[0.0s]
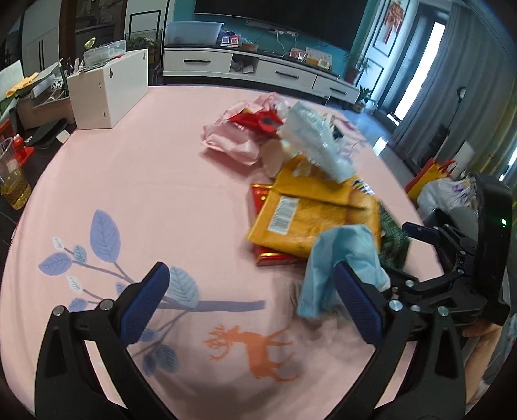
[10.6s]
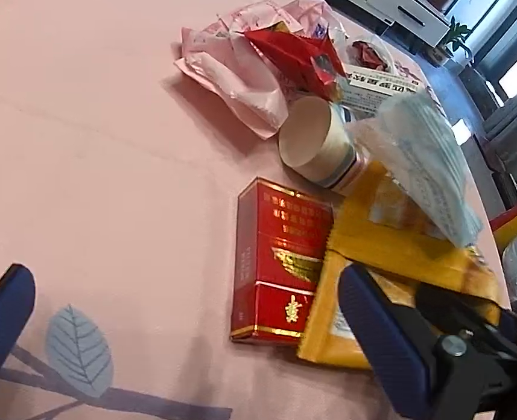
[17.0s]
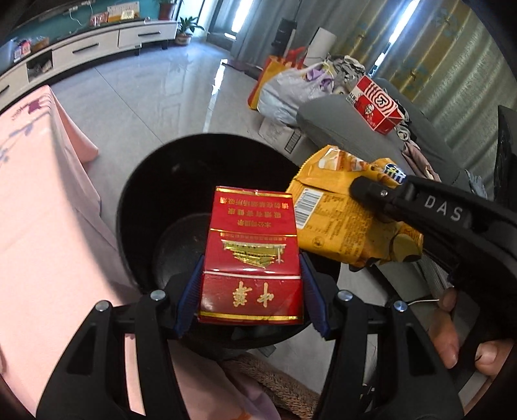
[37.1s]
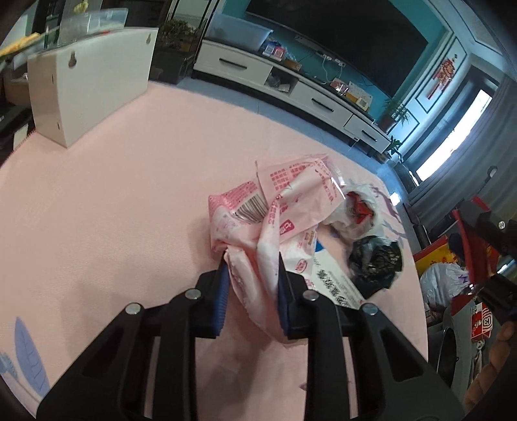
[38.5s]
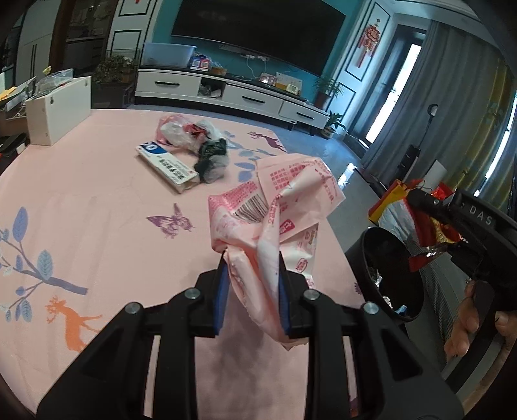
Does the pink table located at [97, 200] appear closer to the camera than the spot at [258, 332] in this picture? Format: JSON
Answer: {"answer": false}
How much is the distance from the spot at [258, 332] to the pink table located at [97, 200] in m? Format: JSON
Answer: {"answer_m": 0.270}
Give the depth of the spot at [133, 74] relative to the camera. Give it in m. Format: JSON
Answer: {"answer_m": 1.286}
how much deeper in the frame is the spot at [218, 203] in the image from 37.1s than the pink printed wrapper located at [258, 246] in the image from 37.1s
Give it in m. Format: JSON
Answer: {"answer_m": 0.032}
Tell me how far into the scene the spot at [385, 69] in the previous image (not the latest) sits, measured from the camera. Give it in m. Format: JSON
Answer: {"answer_m": 1.270}
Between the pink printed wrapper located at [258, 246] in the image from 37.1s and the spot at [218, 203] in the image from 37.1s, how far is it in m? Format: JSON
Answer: {"answer_m": 0.046}
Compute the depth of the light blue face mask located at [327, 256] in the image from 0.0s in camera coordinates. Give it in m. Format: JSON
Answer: {"answer_m": 0.123}
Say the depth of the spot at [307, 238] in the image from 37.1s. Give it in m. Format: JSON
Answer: {"answer_m": 0.130}
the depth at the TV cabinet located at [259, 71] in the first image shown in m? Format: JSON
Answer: {"answer_m": 1.505}
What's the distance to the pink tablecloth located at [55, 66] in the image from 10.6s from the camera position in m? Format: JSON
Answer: {"answer_m": 0.201}
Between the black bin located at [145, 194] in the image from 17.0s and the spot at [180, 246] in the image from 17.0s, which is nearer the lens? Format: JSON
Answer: {"answer": "black bin located at [145, 194] in the image from 17.0s"}
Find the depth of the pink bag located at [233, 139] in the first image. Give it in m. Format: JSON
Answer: {"answer_m": 0.241}
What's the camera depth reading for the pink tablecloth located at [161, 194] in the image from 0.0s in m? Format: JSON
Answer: {"answer_m": 0.214}
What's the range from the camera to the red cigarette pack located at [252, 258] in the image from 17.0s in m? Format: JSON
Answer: {"answer_m": 0.110}
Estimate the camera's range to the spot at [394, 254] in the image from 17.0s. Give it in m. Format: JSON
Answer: {"answer_m": 0.101}
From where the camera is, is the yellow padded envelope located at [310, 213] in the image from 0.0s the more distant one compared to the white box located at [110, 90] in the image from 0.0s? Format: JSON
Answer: {"answer": false}
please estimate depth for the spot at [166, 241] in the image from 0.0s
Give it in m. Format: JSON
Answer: {"answer_m": 0.181}
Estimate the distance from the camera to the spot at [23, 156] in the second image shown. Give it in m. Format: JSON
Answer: {"answer_m": 0.163}
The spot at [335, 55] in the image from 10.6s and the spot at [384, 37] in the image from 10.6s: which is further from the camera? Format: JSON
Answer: {"answer": "spot at [384, 37] in the image from 10.6s"}
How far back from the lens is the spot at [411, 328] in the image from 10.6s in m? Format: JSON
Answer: {"answer_m": 0.086}
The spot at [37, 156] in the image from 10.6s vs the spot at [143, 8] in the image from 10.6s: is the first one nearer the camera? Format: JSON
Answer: {"answer": true}
